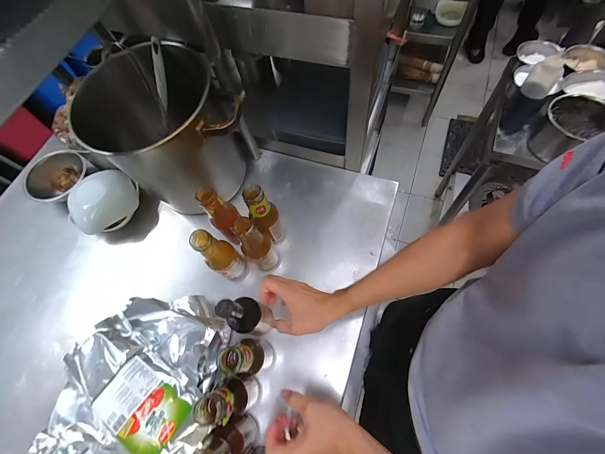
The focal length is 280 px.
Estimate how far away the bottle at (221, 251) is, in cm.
55.4
